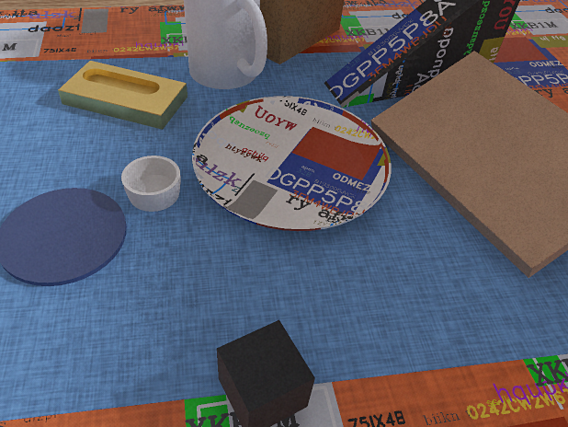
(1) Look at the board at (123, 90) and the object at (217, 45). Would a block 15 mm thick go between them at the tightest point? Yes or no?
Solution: yes
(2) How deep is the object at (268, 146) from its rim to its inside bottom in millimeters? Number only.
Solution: 10
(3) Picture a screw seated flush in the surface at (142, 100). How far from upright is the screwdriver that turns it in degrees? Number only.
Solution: 0
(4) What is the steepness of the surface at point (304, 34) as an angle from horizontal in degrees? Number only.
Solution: 90
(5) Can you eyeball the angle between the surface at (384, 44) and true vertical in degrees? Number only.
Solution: 53
